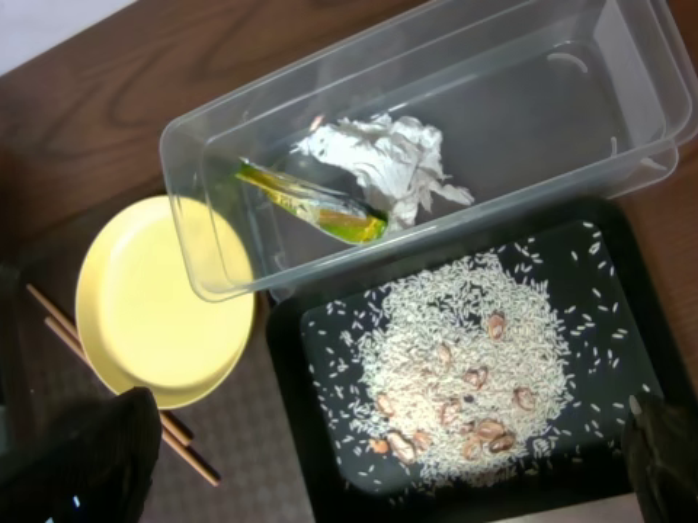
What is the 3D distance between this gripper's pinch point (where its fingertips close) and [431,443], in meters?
0.288

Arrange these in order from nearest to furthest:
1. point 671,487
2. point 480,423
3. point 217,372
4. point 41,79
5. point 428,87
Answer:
1. point 671,487
2. point 480,423
3. point 428,87
4. point 217,372
5. point 41,79

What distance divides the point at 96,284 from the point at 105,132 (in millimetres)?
152

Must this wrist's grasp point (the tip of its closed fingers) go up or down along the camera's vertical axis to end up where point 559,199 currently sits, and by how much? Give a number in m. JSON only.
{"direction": "up", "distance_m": 0.078}

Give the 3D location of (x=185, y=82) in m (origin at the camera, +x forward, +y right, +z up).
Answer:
(0.461, -0.155, 0.172)

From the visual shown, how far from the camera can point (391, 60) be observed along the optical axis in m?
0.326

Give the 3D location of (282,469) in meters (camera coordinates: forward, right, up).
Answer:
(0.396, -0.054, -0.173)

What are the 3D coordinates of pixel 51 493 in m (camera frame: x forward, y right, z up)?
(0.068, -0.041, -0.032)

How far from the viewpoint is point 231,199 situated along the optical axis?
387 mm

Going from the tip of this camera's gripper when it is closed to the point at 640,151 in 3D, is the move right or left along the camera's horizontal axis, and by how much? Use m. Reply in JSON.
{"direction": "right", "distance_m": 0.158}

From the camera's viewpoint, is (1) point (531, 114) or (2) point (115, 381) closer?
(1) point (531, 114)

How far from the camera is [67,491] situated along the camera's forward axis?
0.071 meters

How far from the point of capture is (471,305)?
1.161 ft

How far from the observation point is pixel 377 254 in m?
0.347

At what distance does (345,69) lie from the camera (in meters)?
0.322

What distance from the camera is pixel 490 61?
0.357 metres

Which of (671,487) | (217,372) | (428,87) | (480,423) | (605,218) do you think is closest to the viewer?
(671,487)

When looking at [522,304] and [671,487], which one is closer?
[671,487]

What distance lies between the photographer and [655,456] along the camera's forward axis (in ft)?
0.269

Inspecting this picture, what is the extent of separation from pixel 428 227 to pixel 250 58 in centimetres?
26.1

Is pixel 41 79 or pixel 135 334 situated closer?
pixel 135 334

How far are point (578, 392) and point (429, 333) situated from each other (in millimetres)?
114

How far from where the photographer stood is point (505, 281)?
34.7cm

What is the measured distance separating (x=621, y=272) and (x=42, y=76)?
1.940 feet

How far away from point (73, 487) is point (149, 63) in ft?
1.610

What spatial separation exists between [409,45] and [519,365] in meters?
0.240

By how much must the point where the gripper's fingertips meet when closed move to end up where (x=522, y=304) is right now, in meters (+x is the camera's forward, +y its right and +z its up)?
(0.247, 0.122, 0.003)
